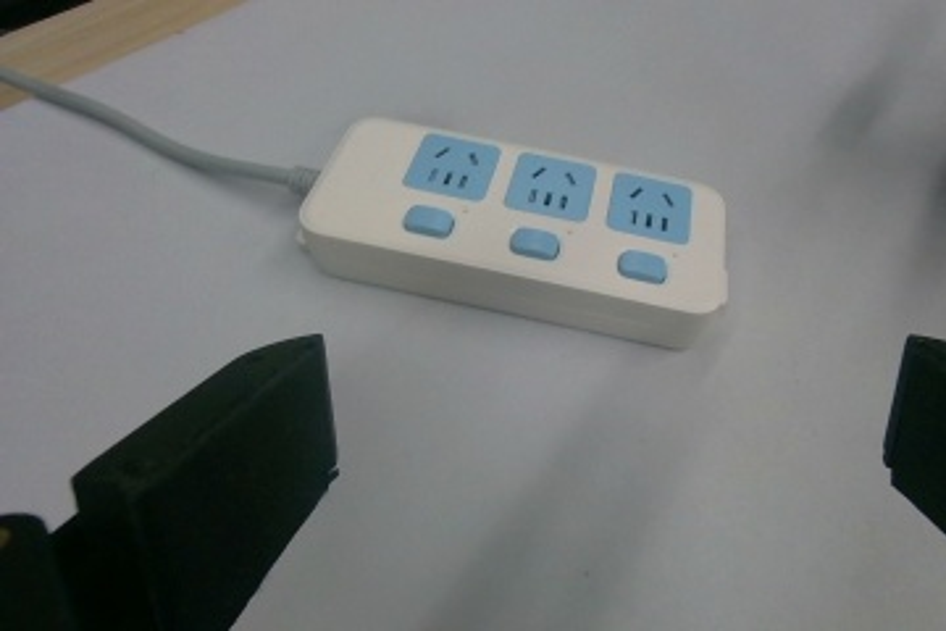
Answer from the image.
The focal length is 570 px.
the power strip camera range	22.4 centimeters
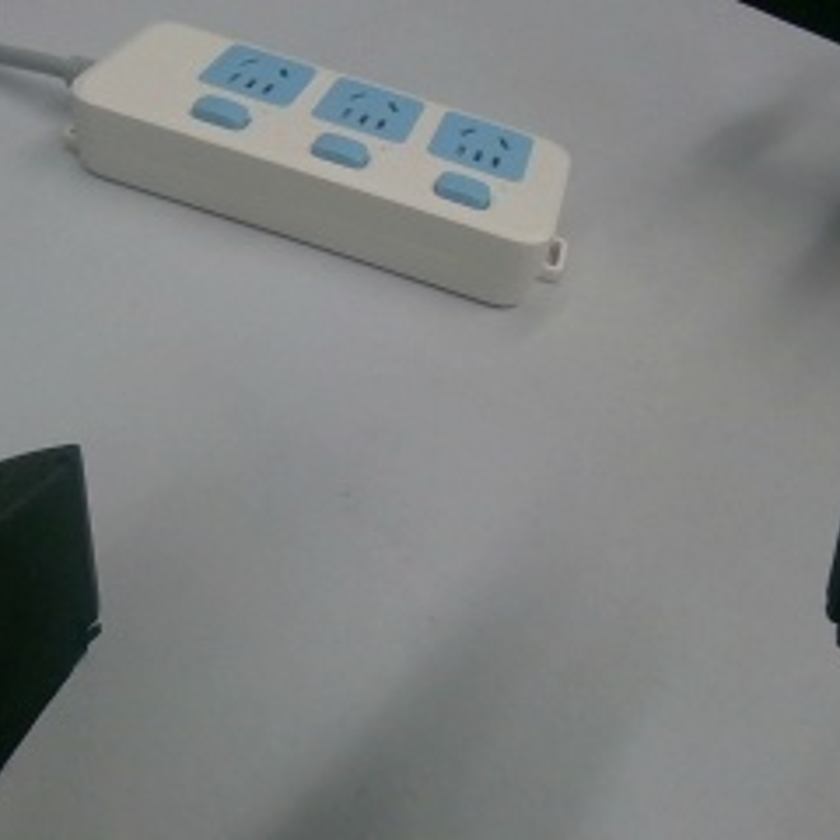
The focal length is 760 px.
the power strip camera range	24.6 centimeters
